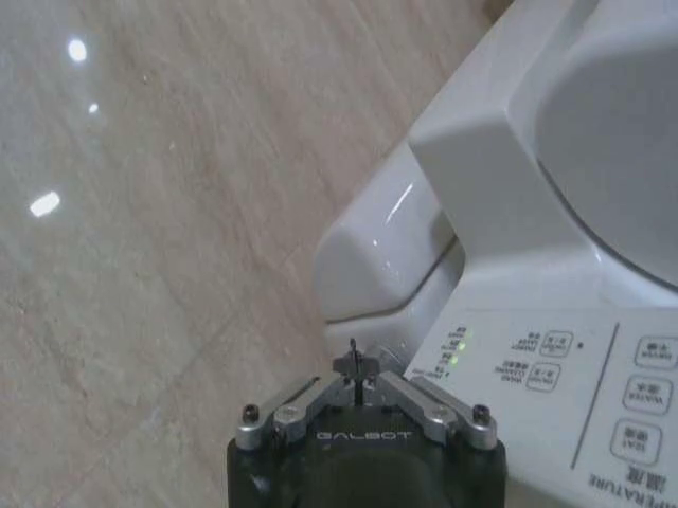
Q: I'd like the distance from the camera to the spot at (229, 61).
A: 40.0 cm from the camera.
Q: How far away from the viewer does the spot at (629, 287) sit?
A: Estimated at 16.6 cm.
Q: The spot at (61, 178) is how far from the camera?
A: Looks like 33.6 cm.
